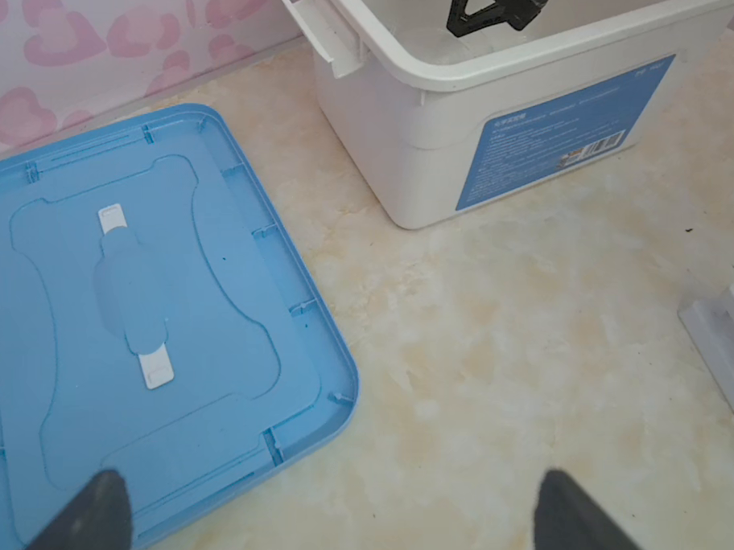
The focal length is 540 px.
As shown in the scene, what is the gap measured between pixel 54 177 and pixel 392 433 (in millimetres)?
355

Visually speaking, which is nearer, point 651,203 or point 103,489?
point 103,489

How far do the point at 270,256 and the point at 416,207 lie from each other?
12.3cm

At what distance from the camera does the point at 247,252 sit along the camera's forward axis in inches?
17.03

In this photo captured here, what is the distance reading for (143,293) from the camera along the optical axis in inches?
15.97

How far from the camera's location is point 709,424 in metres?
0.40

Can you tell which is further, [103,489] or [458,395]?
[458,395]

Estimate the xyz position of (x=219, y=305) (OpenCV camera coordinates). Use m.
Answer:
(-0.113, 0.020, 0.406)

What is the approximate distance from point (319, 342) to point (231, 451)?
0.09 metres

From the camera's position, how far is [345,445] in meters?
0.37

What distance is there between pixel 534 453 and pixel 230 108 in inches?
15.45

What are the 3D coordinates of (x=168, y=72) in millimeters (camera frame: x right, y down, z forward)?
(-219, -207, 555)

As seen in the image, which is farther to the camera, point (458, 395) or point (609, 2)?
point (609, 2)

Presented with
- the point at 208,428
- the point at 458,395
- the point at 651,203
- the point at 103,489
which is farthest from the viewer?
the point at 651,203

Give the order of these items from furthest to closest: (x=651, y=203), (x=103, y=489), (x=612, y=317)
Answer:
(x=651, y=203)
(x=612, y=317)
(x=103, y=489)

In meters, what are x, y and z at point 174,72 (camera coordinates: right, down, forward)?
(-0.215, -0.209, 0.560)

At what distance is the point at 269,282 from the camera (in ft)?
1.37

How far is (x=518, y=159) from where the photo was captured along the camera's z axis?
431 millimetres

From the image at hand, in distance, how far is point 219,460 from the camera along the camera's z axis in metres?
0.35

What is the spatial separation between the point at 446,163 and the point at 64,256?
0.31m

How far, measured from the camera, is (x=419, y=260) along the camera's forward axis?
0.45 meters

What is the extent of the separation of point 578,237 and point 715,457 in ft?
0.55

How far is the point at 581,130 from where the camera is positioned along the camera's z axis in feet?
1.44
